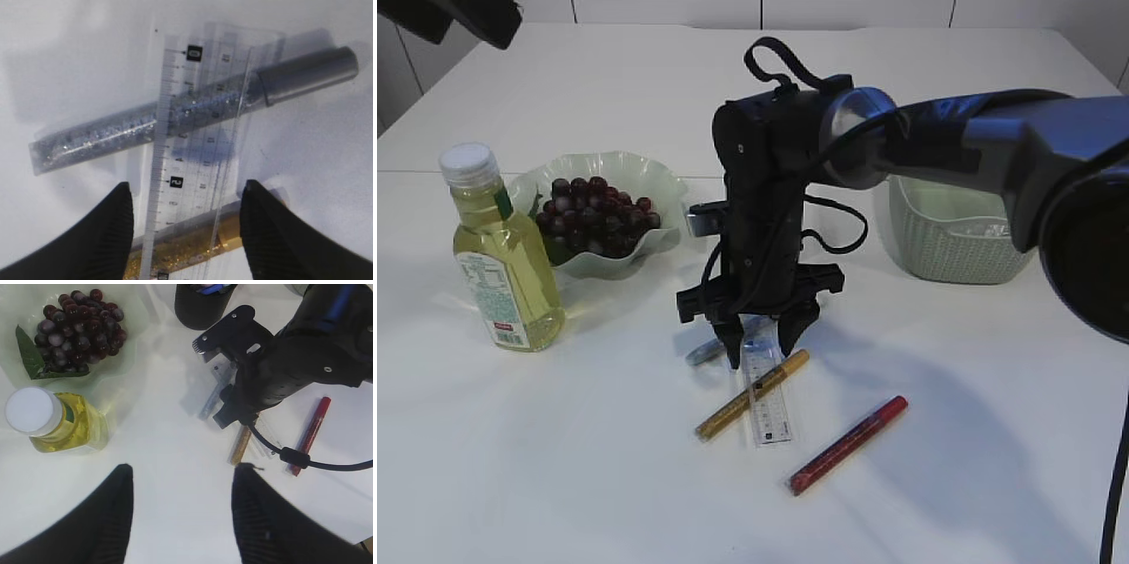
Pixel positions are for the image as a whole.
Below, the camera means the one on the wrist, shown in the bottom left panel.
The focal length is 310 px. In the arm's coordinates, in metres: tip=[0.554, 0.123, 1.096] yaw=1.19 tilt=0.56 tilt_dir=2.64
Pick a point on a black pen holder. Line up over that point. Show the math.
Black pen holder: at (200, 312)
Where the gripper would land: (162, 469)
Offset right in the picture ≈ 0.048 m
Offset up in the picture ≈ 0.219 m
Picture right, in the arm's axes = (cos(yaw), sin(yaw)) = (cos(1.19), sin(1.19)) = (0.372, 0.928)
Picture up, in the arm's axes = (-sin(yaw), cos(yaw)) = (-0.928, 0.372)
Move = offset right · picture right + offset up · picture up = 0.048 · (0.372, 0.928) + 0.219 · (-0.928, 0.372) = (-0.185, 0.126) m
Target = tip + move = (0.554, 0.123) + (-0.185, 0.126) = (0.369, 0.249) m
Distance to move = √((-0.185)² + 0.126²) = 0.224 m
Lined up before moving (within 0.02 m)? 0.224 ≥ 0.02, so no
